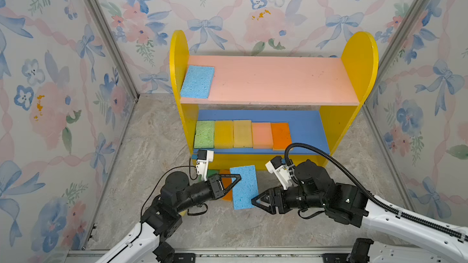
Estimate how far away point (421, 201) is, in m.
0.903
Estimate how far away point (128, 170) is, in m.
0.968
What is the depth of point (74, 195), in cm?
80.3
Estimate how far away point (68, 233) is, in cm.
76.8
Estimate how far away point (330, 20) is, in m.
0.962
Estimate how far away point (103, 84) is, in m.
0.996
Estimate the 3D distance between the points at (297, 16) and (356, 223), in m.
0.768
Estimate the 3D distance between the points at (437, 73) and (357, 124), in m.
0.366
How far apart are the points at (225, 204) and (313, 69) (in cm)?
55.9
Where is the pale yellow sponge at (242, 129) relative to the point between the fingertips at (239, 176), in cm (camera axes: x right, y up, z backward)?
1.5, 13.6, -16.9
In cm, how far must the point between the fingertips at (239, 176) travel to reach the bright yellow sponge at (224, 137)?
19.1
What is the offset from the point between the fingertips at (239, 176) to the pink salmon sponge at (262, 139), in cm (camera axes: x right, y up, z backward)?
8.5, 10.2, -13.5
